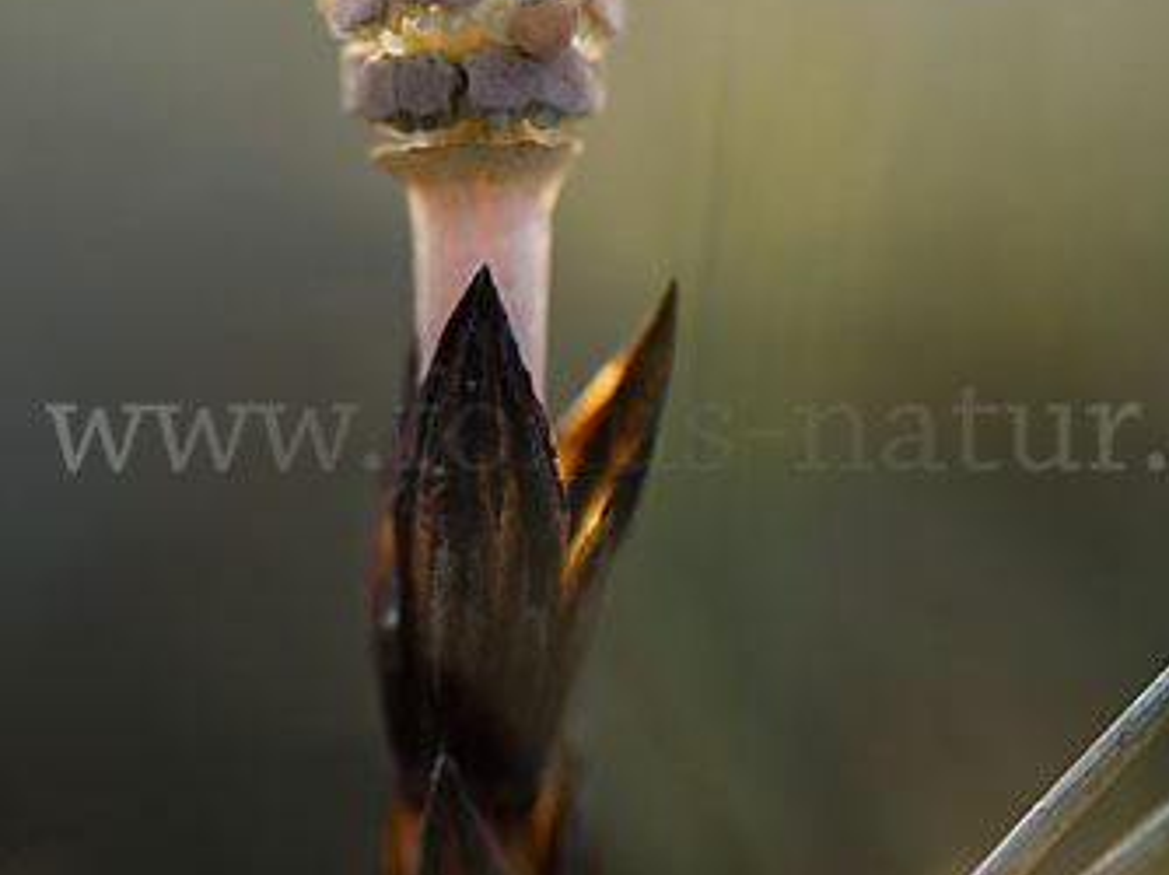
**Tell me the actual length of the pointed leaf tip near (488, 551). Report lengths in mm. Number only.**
16

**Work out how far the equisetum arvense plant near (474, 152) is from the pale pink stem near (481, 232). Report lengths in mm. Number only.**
3

